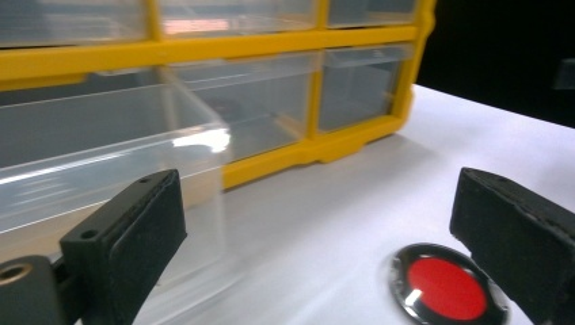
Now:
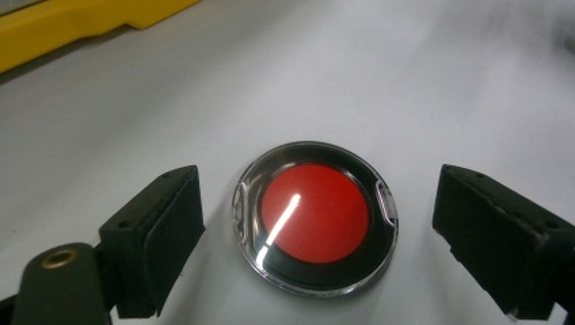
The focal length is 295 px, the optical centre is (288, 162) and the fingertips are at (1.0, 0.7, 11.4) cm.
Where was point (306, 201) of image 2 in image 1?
[439, 279]
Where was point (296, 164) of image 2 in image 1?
[430, 256]
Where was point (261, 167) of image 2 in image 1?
[408, 252]
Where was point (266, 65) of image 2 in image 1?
[403, 196]
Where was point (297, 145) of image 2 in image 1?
[430, 245]
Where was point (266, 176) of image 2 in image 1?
[411, 259]
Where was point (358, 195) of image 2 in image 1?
[476, 284]
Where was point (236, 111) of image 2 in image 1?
[385, 219]
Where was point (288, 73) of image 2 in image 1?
[418, 203]
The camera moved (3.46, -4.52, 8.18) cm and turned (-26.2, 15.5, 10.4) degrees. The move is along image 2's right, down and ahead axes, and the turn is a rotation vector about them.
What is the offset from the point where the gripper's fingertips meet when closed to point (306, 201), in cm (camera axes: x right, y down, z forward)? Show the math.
Match in image 1: (439, 279)
Lens distortion: small
Corrected for the turn = (439, 279) rotated by (26.2, -15.5, -10.4) degrees = (347, 116)
Shift in y = 116 - 201 = -85 px
Pixels from centre = 116 - 162 = -46 px
Depth = (focal length × move down - pixels from centre × move ahead) / shift = (295 × (-4.52) - (-46) × 8.18) / (-85) = (-1333.4 - (-376.28)) / (-85) = -957.12 / (-85) = 11.3 cm
Right of the camera = (x - centre x) × depth / focal length = (306 - 288) × 11.3 / 295 = 0.7 cm
Down from the camera = (y - centre y) × depth / focal length = (201 - 162) × 11.3 / 295 = 1.5 cm
Offset = (right, down, depth) - fingertips = (0.7, 1.5, 11.3) - (1.0, 0.7, 11.4) = (-0.3, 0.8, -0.1) cm
Is that point where the fingertips would close? yes
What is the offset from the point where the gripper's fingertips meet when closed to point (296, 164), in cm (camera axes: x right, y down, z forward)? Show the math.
Match in image 1: (430, 256)
Lens distortion: small
Corrected for the turn = (430, 256) rotated by (26.2, -15.5, -10.4) degrees = (340, 98)
Shift in y = 98 - 164 = -66 px
Pixels from centre = 98 - 162 = -64 px
Depth = (focal length × move down - pixels from centre × move ahead) / shift = (295 × (-4.52) - (-64) × 8.18) / (-66) = (-1333.4 - (-523.52)) / (-66) = -809.88 / (-66) = 12.3 cm
Right of the camera = (x - centre x) × depth / focal length = (296 - 288) × 12.3 / 295 = 0.3 cm
Down from the camera = (y - centre y) × depth / focal length = (164 - 162) × 12.3 / 295 = 0.1 cm
Offset = (right, down, depth) - fingertips = (0.3, 0.1, 12.3) - (1.0, 0.7, 11.4) = (-0.7, -0.6, 0.9) cm
Is that point where the fingertips would close? maybe
